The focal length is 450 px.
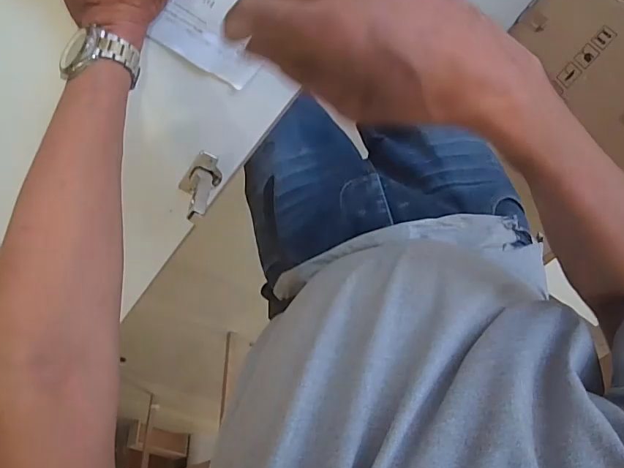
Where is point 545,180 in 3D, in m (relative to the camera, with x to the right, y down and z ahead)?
(0.132, -0.027, 0.227)

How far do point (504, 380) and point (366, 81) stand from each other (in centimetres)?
19.1

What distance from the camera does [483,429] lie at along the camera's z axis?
0.217 metres

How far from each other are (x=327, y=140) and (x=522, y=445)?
1.727ft

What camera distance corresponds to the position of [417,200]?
0.520m

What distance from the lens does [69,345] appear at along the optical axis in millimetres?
213

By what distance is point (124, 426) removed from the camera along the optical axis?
3857 millimetres

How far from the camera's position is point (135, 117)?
0.415 meters

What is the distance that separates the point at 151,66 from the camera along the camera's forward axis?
379 millimetres

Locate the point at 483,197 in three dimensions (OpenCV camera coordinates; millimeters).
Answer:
(205, -39, 507)

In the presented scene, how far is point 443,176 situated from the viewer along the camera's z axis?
54.1 centimetres

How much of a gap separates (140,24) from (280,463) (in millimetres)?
325

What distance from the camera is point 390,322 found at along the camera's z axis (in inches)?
12.22

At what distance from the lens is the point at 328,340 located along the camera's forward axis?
30.9 cm

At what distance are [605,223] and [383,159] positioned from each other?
1.272ft

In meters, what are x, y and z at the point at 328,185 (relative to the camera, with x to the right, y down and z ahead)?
(0.021, -0.062, 0.570)
